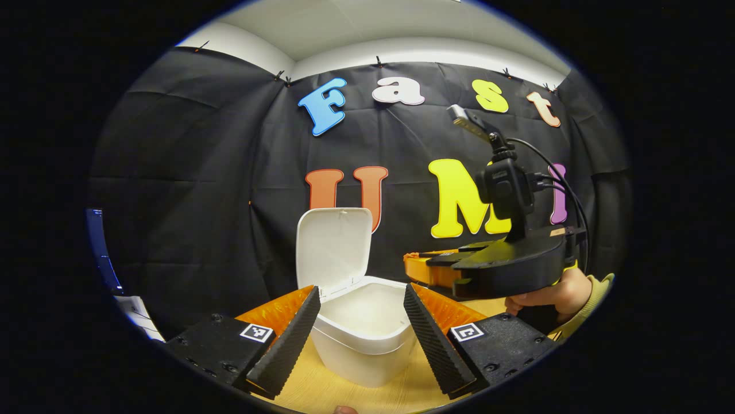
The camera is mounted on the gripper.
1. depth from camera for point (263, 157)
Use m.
about 0.670 metres
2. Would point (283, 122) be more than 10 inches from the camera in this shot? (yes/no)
yes
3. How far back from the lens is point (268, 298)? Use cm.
about 63.8 centimetres
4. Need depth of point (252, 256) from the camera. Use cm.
about 62.9 centimetres
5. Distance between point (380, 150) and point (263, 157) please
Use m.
about 0.495 metres
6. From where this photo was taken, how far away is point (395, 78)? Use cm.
about 64.2 centimetres
